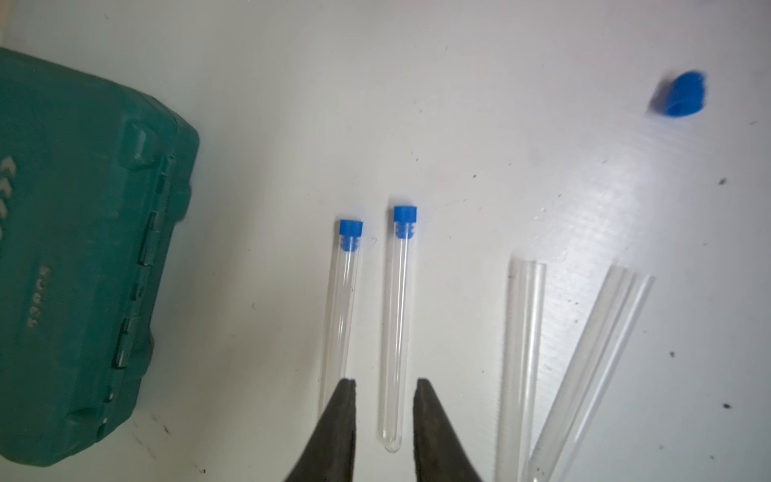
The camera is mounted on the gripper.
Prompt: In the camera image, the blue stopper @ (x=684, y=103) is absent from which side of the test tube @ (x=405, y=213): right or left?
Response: left

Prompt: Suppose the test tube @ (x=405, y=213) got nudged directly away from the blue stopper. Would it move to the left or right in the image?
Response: left

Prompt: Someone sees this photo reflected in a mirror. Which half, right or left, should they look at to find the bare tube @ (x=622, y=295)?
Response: left

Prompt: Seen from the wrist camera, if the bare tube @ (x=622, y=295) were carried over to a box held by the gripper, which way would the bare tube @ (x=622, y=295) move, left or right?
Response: left

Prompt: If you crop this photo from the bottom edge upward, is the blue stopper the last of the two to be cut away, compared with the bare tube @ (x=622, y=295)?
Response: yes

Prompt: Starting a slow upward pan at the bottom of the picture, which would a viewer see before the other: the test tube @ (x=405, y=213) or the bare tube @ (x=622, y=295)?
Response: the bare tube

